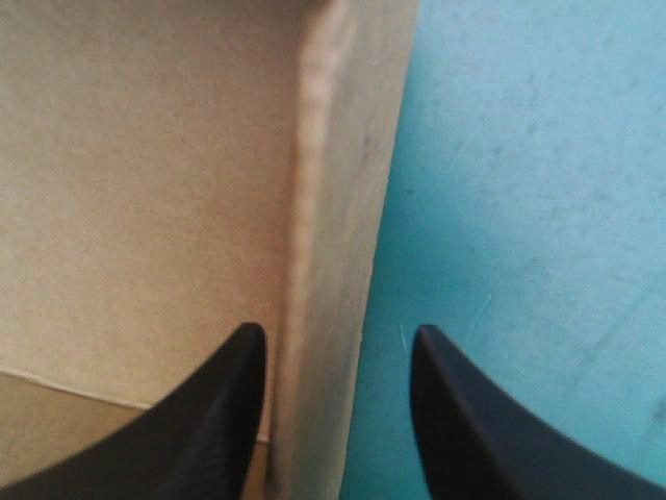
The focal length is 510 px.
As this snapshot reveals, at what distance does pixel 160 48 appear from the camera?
0.201 metres

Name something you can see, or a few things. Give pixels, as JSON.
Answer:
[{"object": "wall", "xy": [333, 208]}]

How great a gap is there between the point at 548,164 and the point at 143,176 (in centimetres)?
15.5

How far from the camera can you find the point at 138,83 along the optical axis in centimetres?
20.4

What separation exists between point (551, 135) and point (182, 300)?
6.10 inches

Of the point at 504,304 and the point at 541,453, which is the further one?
the point at 504,304

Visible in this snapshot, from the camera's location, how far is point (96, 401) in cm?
22.1

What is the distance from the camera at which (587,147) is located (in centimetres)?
18.3

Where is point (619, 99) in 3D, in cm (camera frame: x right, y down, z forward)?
(10.0, -4.4, 18.0)

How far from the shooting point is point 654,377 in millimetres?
186

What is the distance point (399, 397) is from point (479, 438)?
0.133 metres

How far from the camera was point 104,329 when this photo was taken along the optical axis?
0.220m

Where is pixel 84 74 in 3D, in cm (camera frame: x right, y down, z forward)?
(-9.9, -6.1, 20.8)

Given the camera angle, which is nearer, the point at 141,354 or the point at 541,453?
the point at 541,453

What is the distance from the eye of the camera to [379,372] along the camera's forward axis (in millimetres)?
204

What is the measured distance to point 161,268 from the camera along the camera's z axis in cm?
21.1

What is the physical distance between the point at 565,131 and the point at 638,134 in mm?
24

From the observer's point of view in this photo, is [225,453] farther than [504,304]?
No
